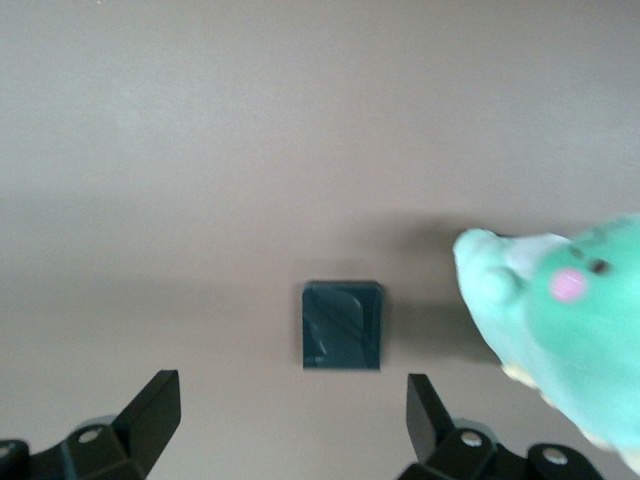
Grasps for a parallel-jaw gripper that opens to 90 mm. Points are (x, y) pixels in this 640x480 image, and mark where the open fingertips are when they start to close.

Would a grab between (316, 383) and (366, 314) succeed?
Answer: No

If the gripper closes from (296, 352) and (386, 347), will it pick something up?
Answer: Yes

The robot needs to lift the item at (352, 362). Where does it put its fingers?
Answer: [[293, 323], [391, 325]]

